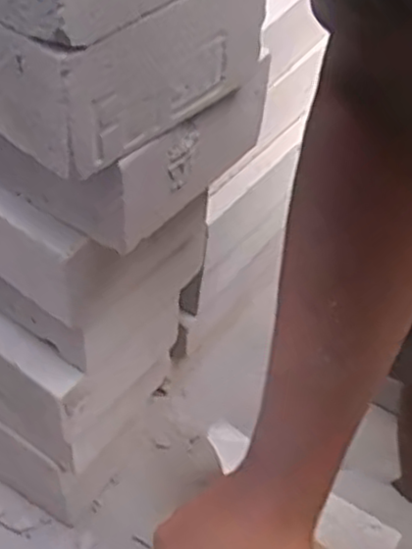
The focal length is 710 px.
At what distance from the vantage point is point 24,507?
1032 millimetres

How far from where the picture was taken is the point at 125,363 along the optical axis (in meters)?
0.811

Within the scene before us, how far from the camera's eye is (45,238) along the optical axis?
0.588 m

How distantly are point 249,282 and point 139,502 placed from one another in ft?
1.275

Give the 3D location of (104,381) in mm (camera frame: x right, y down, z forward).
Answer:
(-116, 121, 793)

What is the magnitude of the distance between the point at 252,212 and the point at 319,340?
647 mm

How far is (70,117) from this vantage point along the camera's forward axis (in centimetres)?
45.3

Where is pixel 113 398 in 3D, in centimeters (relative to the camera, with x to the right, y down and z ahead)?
(-11.1, 14.7, 83.0)

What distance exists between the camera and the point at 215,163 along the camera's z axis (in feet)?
2.079

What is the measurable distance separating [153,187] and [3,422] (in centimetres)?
49.1

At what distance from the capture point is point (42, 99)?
18.10 inches

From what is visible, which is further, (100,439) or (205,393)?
(205,393)

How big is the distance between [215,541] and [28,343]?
1.406 ft

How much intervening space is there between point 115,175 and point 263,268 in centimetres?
69.7

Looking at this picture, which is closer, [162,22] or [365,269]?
[365,269]

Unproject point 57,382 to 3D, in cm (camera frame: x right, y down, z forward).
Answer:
(-15.7, 11.5, 73.4)

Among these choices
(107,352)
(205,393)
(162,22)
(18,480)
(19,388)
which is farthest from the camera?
(205,393)

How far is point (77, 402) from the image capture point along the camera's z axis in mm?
762

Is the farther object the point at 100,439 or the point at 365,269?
the point at 100,439

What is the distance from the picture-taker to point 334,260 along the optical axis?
15.07 inches

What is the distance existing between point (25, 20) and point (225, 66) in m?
0.178

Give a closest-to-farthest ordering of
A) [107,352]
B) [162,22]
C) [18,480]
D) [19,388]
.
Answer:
[162,22] → [107,352] → [19,388] → [18,480]

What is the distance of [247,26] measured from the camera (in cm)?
54.9
